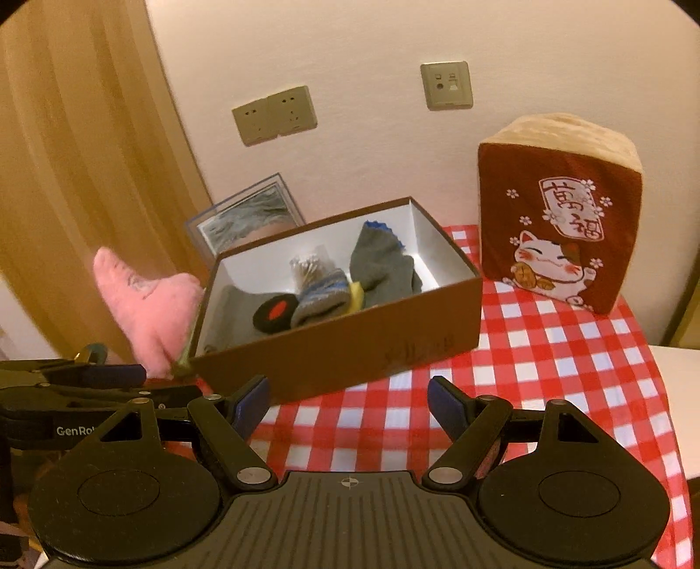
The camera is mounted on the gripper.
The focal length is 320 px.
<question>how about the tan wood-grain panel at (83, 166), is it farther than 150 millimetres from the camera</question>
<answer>Yep.</answer>
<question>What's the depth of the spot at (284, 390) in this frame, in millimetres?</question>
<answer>389 millimetres.</answer>
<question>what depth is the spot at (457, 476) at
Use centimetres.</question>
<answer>5.7 centimetres.</answer>
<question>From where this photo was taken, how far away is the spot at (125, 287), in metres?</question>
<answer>0.421 metres.</answer>
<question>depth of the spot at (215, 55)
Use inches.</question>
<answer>19.1 inches.</answer>
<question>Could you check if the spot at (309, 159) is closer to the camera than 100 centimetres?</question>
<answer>Yep.</answer>
